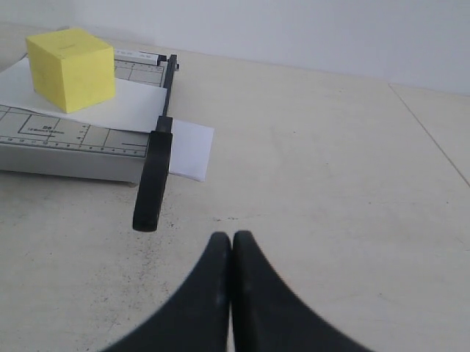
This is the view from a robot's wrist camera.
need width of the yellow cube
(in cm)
It measures about 8.5 cm.
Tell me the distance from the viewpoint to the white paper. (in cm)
40.1 cm.
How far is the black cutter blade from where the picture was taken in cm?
Its depth is about 29.5 cm.
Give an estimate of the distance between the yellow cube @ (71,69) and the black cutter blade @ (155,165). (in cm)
Around 14.5 cm, point to point.
